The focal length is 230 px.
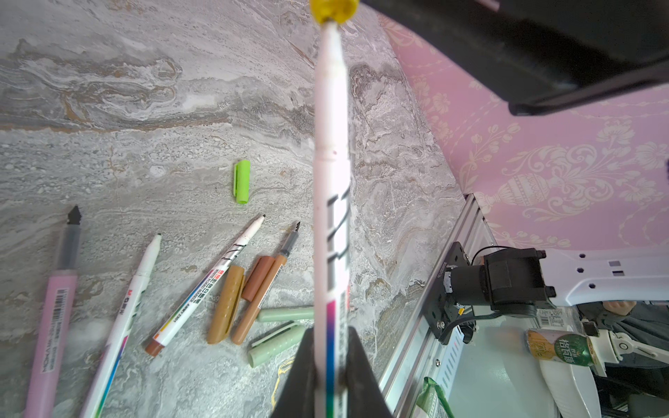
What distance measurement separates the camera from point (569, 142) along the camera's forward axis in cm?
49.9

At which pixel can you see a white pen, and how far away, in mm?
(331,181), 60 mm

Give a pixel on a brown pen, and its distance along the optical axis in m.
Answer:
(258,299), 0.214 m

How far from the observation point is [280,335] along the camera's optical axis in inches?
8.77

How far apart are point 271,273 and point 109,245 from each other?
0.123 meters

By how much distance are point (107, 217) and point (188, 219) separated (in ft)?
0.168

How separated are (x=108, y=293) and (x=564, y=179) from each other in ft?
2.557

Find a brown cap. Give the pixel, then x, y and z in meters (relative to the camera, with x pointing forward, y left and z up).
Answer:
(225,304), at (0.196, 0.088, -0.077)

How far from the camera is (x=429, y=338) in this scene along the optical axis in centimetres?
37.0

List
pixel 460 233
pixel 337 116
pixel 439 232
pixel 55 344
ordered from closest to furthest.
1. pixel 337 116
2. pixel 55 344
3. pixel 439 232
4. pixel 460 233

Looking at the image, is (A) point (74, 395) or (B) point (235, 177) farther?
(B) point (235, 177)

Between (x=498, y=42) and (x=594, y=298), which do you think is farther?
(x=594, y=298)

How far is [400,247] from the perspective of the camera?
0.383 meters

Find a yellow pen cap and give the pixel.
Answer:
[331,9]

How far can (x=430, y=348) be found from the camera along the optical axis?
0.365 m

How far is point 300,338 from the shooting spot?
23.1 cm

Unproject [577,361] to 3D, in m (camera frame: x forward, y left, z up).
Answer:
(0.522, -0.547, -0.327)

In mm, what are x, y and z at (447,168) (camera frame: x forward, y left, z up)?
(589, -289, 86)

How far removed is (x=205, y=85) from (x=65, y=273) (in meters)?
0.189

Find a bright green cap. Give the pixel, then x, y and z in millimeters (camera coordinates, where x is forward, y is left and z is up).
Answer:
[241, 181], at (234, 90, 22)

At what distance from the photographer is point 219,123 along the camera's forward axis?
245 mm

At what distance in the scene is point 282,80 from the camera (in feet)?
1.036

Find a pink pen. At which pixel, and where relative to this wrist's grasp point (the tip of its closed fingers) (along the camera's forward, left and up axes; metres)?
(54, 318), offset (0.045, 0.164, -0.012)
